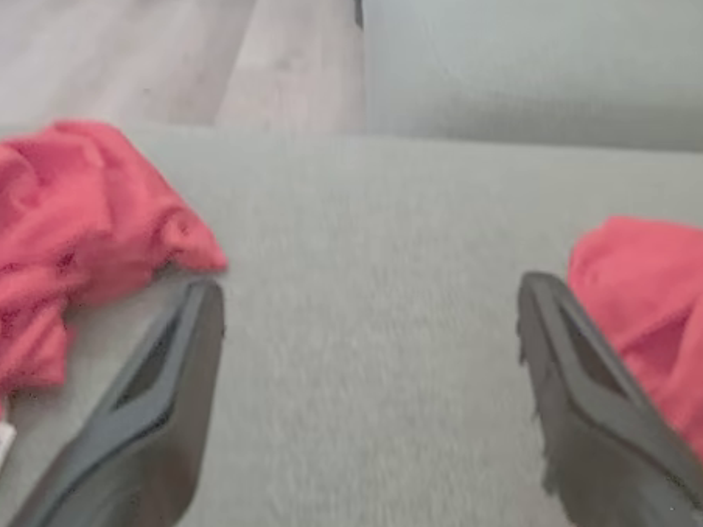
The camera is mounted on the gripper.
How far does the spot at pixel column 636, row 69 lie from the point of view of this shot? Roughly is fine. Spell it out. sixty-nine centimetres
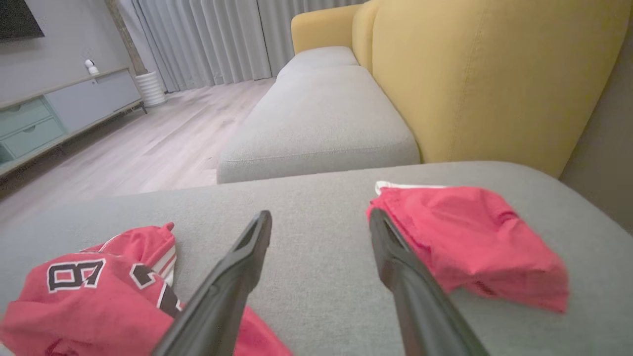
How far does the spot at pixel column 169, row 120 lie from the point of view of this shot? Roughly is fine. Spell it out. two hundred thirty-four centimetres
